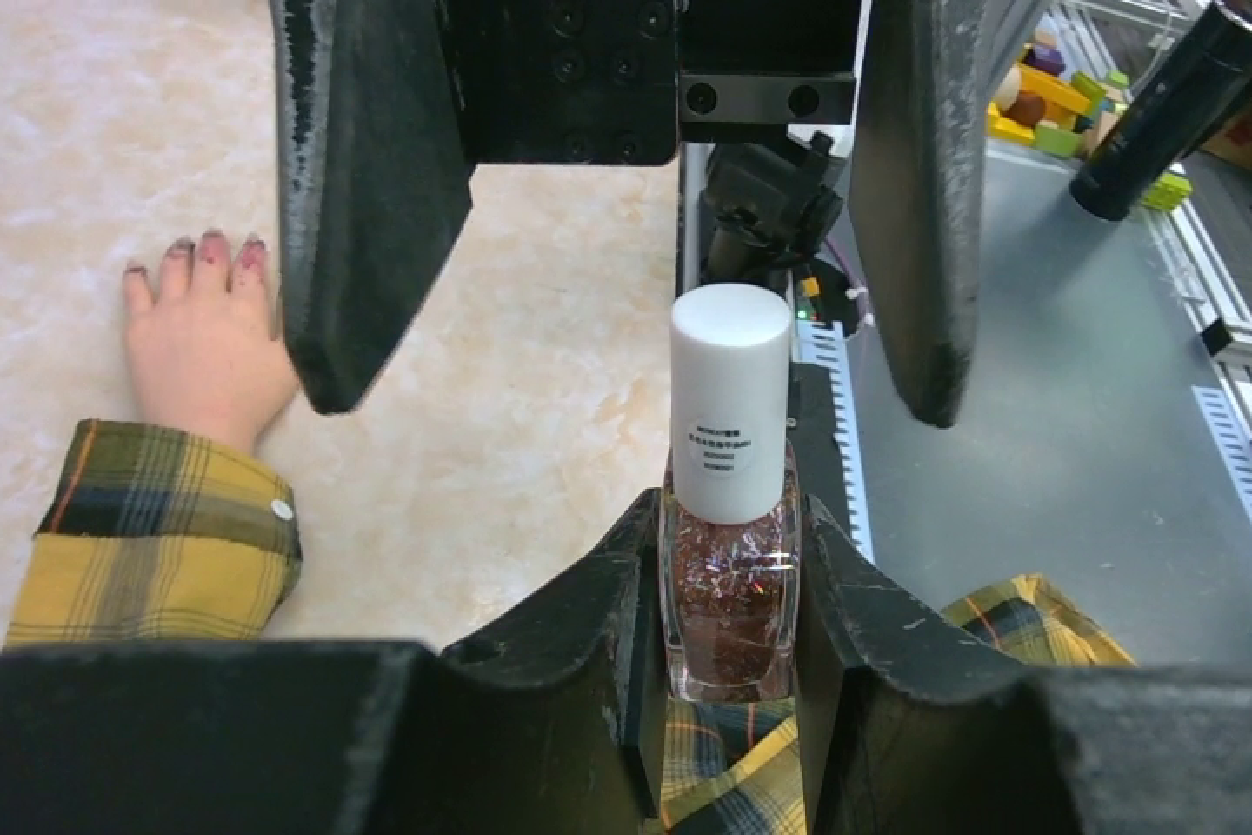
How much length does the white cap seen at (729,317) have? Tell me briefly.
I'd guess 0.034m.
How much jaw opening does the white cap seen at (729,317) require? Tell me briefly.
The white cap seen at (729,317): about 0.015m.
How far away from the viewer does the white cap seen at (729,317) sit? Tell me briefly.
Roughly 0.094m.
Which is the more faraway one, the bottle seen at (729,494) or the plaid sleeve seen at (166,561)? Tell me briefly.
The plaid sleeve is the more distant one.
